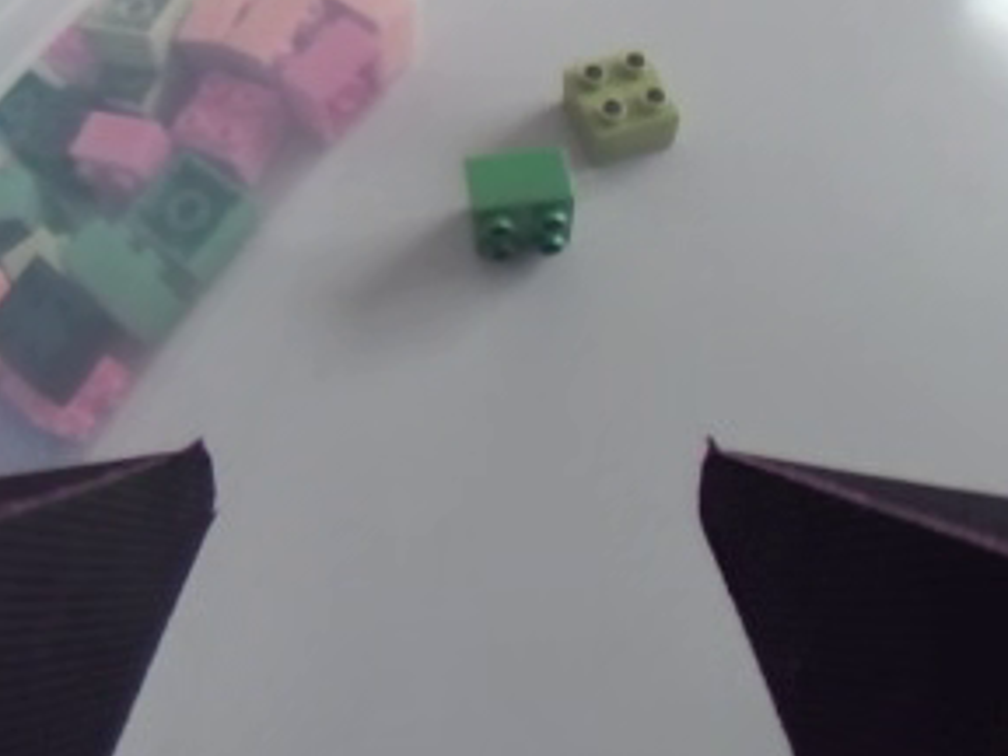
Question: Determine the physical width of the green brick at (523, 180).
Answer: around 3.1 cm

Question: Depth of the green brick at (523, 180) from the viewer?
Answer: around 23.8 cm

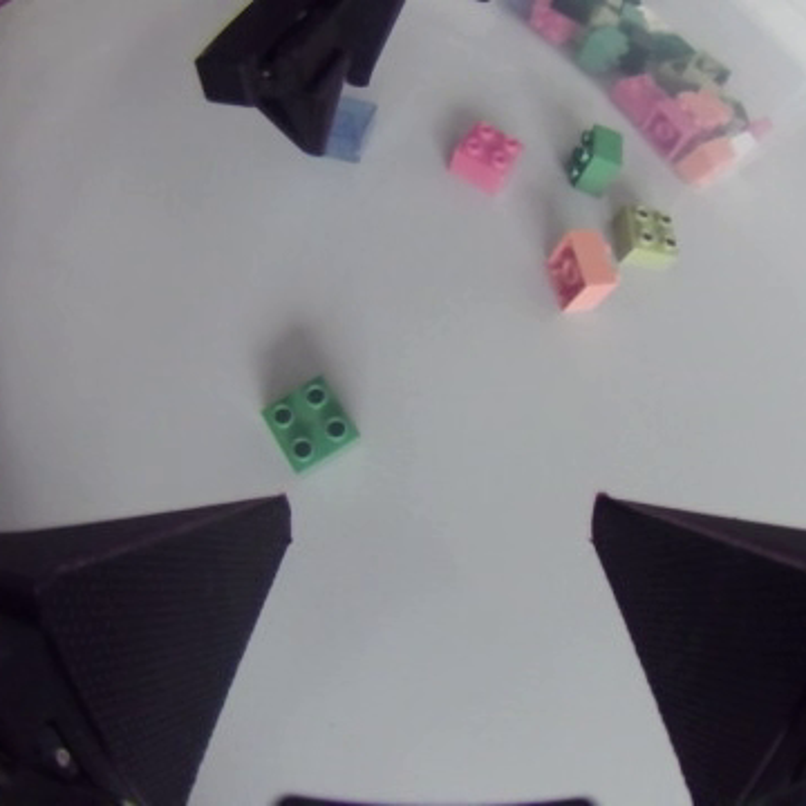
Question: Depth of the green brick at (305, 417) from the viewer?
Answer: around 20.5 cm

